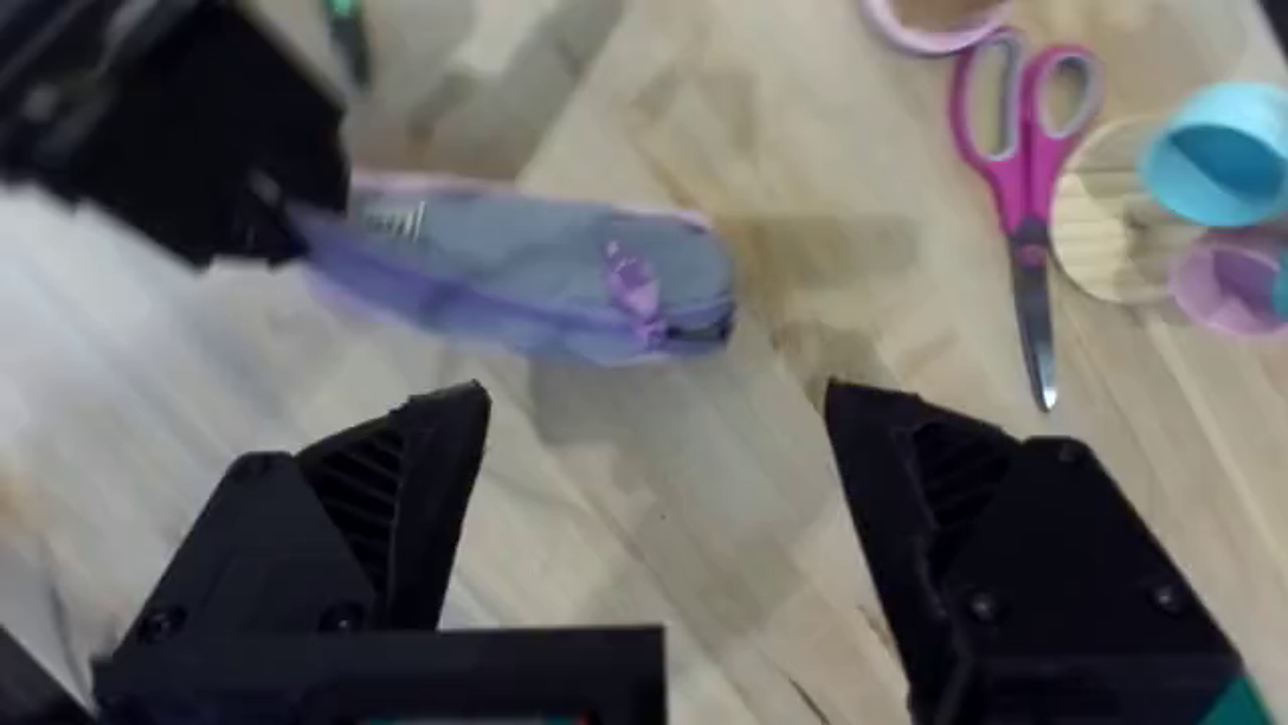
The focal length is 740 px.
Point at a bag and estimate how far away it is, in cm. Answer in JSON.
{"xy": [504, 272], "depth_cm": 29.9}
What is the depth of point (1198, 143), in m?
0.32
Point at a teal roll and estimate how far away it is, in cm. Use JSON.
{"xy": [1222, 170], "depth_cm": 32.3}
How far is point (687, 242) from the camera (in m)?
0.32
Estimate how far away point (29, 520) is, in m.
0.41
